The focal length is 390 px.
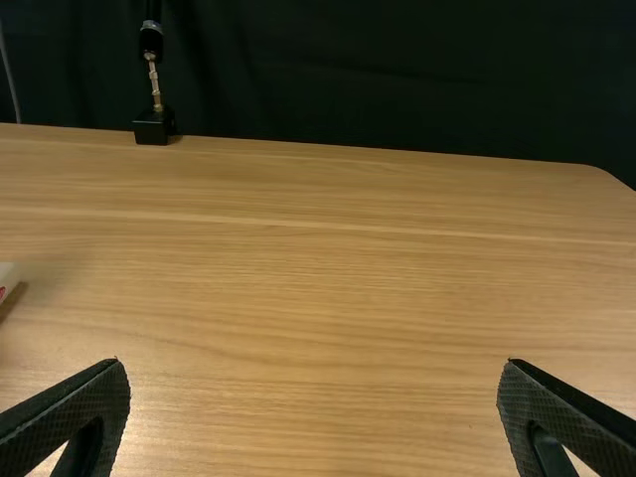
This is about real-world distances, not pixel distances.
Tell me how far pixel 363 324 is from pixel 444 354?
0.212 feet

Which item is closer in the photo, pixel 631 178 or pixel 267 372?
pixel 267 372

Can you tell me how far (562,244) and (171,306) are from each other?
0.410m

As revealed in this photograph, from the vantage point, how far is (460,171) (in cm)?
56.5

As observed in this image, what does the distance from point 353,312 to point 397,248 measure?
0.107 m

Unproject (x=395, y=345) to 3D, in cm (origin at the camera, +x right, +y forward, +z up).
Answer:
(6.3, 29.3, -8.0)

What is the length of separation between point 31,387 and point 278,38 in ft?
1.904

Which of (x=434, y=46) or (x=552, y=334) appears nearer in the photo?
(x=552, y=334)

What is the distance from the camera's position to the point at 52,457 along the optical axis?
20.9 centimetres

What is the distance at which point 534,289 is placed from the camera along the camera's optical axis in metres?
0.358

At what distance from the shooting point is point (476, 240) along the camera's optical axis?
41.8 cm

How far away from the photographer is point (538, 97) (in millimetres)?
633

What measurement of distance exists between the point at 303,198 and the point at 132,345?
0.257 metres

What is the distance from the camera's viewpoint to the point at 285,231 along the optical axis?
406 mm

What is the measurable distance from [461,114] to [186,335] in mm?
586

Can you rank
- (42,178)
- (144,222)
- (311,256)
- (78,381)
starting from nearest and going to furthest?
1. (78,381)
2. (311,256)
3. (144,222)
4. (42,178)

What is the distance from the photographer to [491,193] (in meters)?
0.514

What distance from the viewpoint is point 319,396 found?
0.253 m

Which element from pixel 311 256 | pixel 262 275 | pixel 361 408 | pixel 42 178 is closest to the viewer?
pixel 361 408

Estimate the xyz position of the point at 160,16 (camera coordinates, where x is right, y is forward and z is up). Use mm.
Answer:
(-223, 562, 330)

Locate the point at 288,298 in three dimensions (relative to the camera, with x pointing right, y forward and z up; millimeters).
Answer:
(-19, 325, -49)

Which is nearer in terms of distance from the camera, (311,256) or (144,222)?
(311,256)

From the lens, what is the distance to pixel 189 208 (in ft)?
1.409
